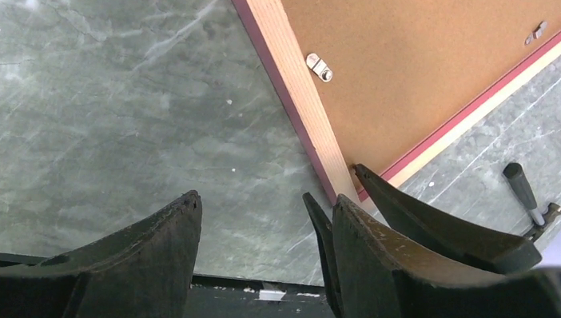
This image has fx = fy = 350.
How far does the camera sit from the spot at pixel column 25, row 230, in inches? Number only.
6.6
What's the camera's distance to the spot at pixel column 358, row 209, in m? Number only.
0.121
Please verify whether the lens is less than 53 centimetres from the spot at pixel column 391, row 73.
Yep.
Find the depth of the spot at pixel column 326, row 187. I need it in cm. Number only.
24.9
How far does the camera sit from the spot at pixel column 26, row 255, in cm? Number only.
17.5
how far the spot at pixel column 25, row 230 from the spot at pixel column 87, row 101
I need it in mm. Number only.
74
